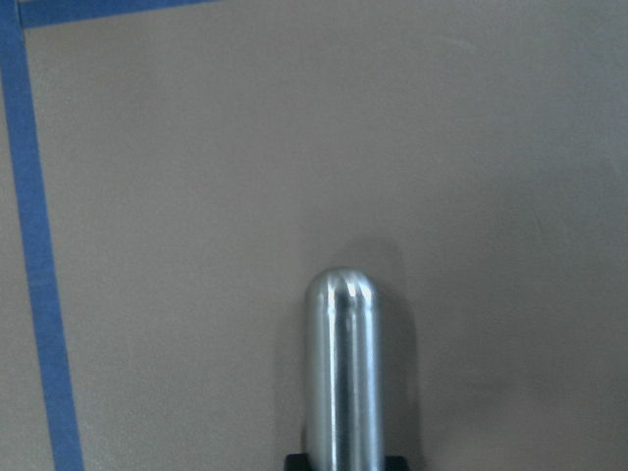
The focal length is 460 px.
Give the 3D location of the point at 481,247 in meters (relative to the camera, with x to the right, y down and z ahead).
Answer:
(0.059, 0.003, 0.162)

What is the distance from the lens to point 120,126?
0.525ft

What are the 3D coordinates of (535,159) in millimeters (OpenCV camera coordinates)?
(79, -28, 163)

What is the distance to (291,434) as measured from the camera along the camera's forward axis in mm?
159

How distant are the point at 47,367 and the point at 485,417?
0.154 meters

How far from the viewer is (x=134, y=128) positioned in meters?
0.160

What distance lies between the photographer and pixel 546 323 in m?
0.162

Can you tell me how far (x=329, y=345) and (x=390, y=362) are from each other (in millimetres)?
29

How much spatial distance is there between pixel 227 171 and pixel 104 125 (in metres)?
0.046

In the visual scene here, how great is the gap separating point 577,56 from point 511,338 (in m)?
0.104

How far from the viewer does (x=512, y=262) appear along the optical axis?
162 millimetres

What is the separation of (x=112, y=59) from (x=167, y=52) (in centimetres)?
1.9

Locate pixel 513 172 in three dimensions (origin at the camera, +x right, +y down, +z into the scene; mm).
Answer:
(71, -24, 162)

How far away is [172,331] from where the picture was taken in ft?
0.521

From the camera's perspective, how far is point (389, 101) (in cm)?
16.2

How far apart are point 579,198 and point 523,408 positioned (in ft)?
0.253

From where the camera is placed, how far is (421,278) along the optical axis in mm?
161

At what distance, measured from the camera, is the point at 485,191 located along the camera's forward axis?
0.532 feet
